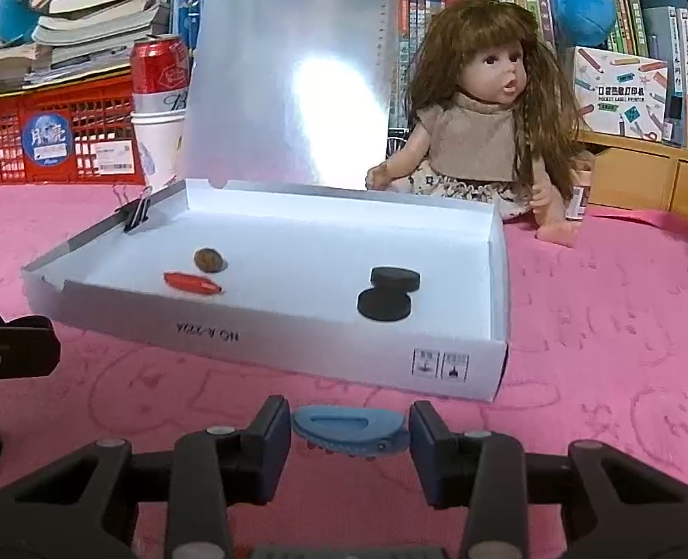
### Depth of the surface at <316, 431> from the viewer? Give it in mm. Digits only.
142

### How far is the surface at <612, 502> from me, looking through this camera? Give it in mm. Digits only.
63

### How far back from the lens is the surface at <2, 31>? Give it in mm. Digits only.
578

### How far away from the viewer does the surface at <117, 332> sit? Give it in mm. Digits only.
279

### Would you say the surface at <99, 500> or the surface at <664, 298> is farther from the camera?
surface at <664, 298>

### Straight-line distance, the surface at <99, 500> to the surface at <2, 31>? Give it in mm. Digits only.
819

